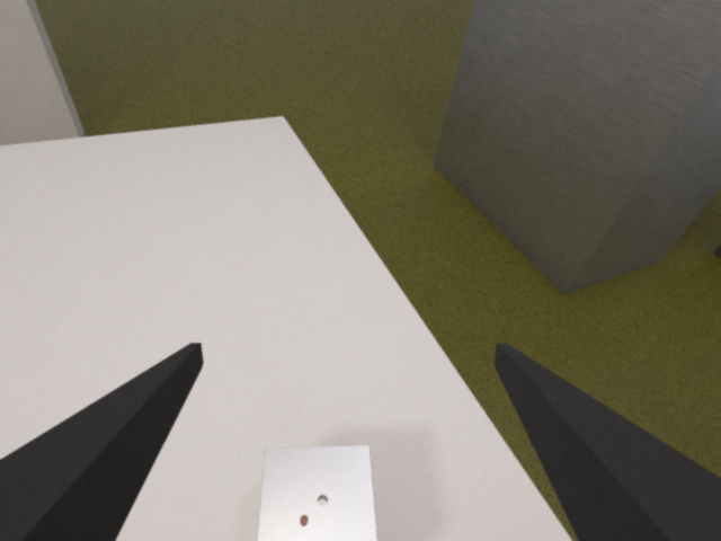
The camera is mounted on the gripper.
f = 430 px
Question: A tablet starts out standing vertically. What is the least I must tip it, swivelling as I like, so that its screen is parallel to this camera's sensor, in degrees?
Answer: 45 deg

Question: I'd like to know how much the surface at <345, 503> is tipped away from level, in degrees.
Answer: 0 deg

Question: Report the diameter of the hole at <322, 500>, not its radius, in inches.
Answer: 0.3 inches

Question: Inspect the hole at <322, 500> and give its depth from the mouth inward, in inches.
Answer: 0.4 inches

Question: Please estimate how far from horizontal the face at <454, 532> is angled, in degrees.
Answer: 0 deg

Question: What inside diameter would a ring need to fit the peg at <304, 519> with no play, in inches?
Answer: 0.2 inches

